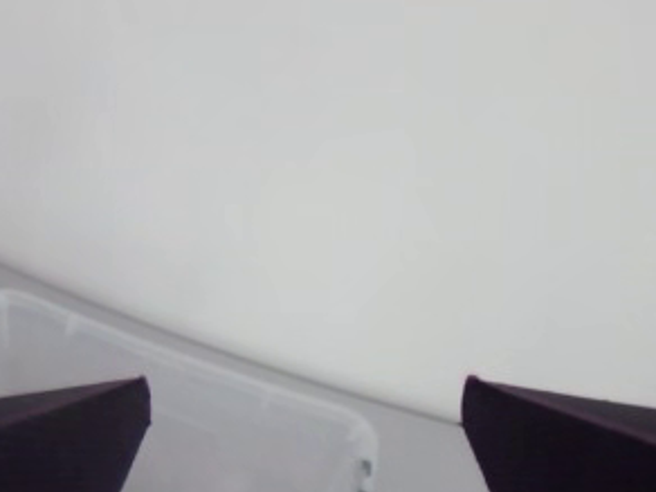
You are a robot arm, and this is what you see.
[request] Which sits closer to the camera, the container near 286,427 or pixel 64,68, in this frame?
[reply] container near 286,427
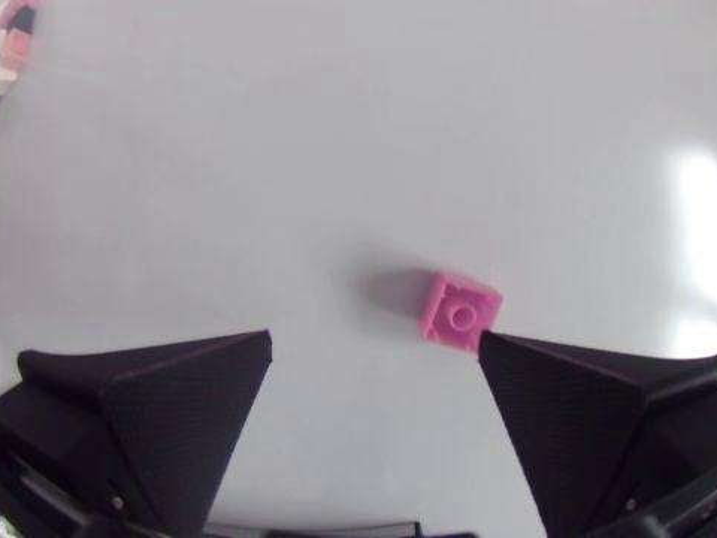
[request] Which sits closer to the camera, the pink brick near 459,311 or pixel 127,278, in this frame?
[reply] pink brick near 459,311
